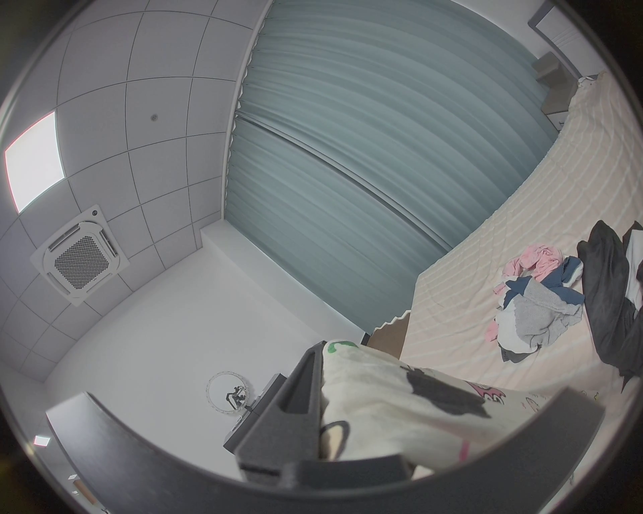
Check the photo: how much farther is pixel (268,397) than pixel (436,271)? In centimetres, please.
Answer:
That's about 36.2 cm.
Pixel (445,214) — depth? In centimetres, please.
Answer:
113.7 cm from the camera.
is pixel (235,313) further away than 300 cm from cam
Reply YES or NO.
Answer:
NO.
